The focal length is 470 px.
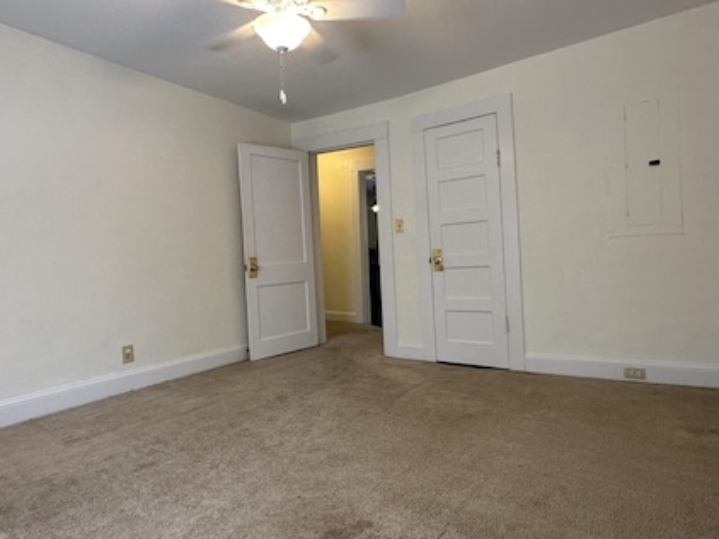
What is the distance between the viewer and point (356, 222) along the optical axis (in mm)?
6515

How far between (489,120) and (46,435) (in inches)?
148

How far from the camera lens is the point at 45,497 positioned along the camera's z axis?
196 centimetres

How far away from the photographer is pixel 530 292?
145 inches

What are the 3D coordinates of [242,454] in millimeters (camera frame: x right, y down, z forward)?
(-592, 927, 2329)

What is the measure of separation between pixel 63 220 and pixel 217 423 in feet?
5.87

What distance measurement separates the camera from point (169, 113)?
12.6 ft

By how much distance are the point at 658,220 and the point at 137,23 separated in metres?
3.58

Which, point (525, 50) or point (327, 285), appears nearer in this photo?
point (525, 50)

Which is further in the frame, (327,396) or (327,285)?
(327,285)

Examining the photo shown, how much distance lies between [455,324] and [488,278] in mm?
491

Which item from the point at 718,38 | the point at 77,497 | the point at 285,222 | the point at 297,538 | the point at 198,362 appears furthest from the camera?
the point at 285,222

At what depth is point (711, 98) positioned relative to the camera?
299cm

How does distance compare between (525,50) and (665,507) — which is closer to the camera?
(665,507)

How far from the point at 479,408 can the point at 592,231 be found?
5.07 feet

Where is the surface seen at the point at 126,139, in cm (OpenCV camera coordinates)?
(-182, -101, 355)

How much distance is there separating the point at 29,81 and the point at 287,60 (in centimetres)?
172

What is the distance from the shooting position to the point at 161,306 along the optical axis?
12.3 feet

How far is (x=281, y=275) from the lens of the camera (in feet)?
15.3

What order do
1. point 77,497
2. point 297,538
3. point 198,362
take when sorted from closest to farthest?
point 297,538 < point 77,497 < point 198,362

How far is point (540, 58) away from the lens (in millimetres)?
3524

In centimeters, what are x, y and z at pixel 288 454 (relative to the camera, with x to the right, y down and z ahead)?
(-36, 92, 231)

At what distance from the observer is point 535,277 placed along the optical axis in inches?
144
